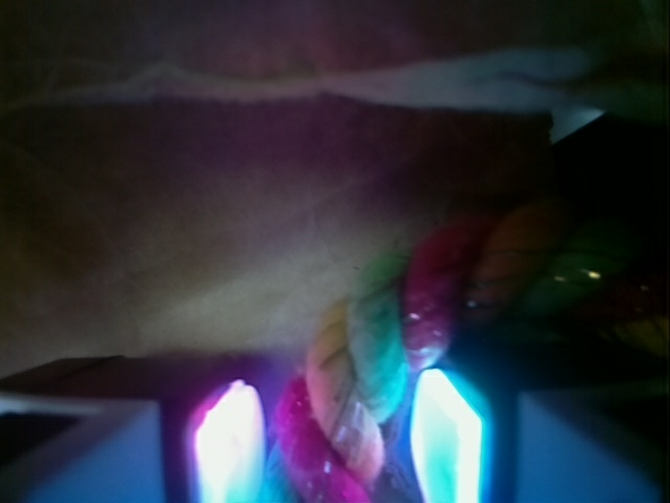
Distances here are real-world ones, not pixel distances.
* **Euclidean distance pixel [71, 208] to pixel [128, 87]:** 2.6 centimeters
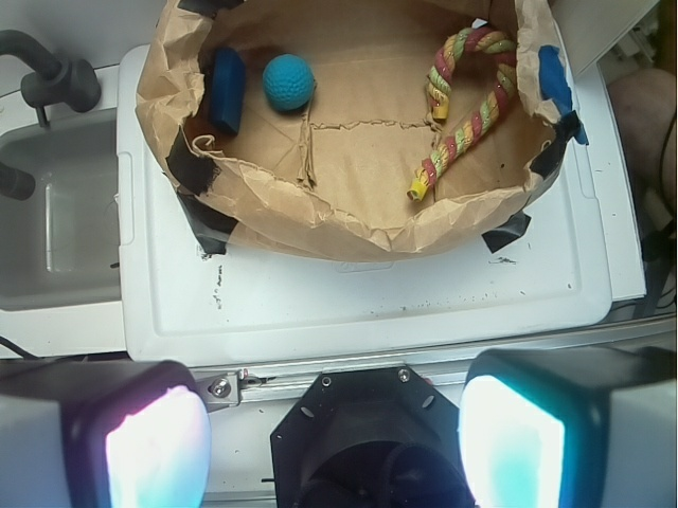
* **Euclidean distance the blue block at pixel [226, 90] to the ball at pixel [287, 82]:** 5.0 centimeters
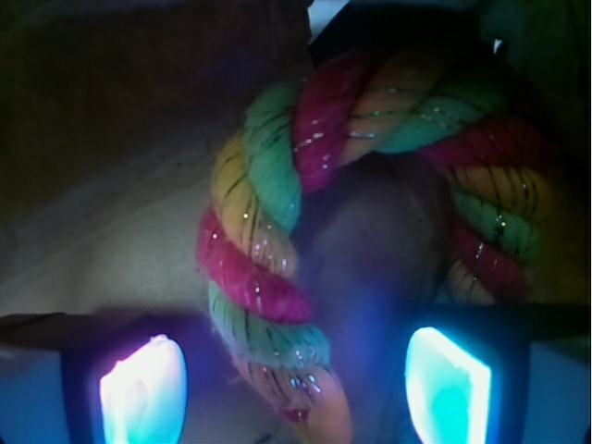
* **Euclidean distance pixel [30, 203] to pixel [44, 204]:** 0.4 centimeters
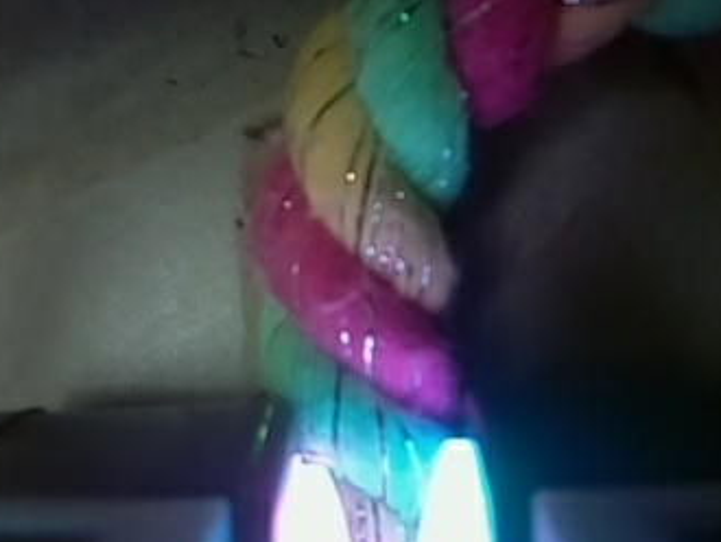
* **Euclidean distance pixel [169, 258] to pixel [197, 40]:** 2.2 centimeters
